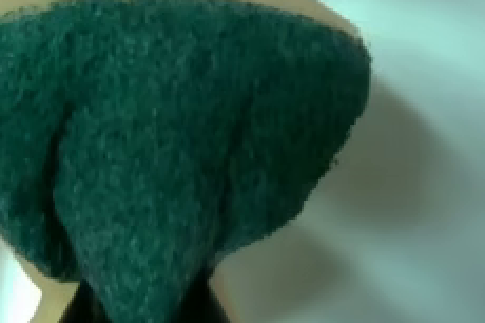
Roughly how far is the green sponge at column 144, row 110 from the round white shallow plate at column 450, row 300 in the actual scene?
I get 0.116 metres.

How wide should I open the fingers to get around the green sponge at column 144, row 110?
0.040 metres

